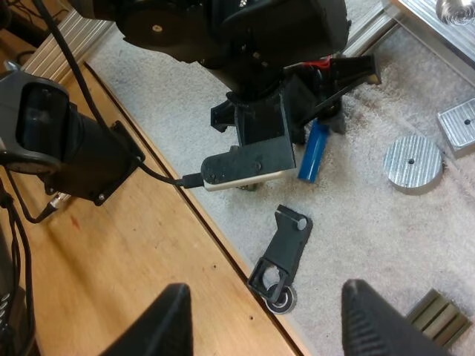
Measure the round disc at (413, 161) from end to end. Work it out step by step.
Actual size ≈ 5.4 cm
Edge pixels: (413, 136), (413, 194)
Size in pixels = 194 - 136 = 58 px
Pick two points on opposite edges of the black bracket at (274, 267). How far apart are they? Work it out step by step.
Actual size ≈ 9.2 cm
Edge pixels: (263, 297), (297, 213)
Size in pixels = √((297 - 263)² + (297 - 213)²) = 91 px
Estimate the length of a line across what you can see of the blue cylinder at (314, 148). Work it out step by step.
Actual size ≈ 6.1 cm
Edge pixels: (306, 181), (321, 125)
Size in pixels = √((321 - 306)² + (181 - 125)²) = 58 px
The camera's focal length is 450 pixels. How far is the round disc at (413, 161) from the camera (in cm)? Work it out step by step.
Depth = focal length × actual size / size in pixels = 450 × 5.4 / 58 = 41.9 cm
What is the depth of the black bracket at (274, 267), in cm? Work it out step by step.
Depth = focal length × actual size / size in pixels = 450 × 9.2 / 91 = 45.5 cm
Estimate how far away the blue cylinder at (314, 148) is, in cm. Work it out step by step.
Depth = focal length × actual size / size in pixels = 450 × 6.1 / 58 = 47.3 cm
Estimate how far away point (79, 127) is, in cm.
51.6
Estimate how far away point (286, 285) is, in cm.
44.8
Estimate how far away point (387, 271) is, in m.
0.42
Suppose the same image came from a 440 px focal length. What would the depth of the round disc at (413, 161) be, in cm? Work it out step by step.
Depth = focal length × actual size / size in pixels = 440 × 5.4 / 58 = 41.0 cm
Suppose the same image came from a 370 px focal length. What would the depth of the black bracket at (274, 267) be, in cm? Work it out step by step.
Depth = focal length × actual size / size in pixels = 370 × 9.2 / 91 = 37.4 cm
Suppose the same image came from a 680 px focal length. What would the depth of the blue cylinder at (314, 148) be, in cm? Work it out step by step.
Depth = focal length × actual size / size in pixels = 680 × 6.1 / 58 = 71.5 cm
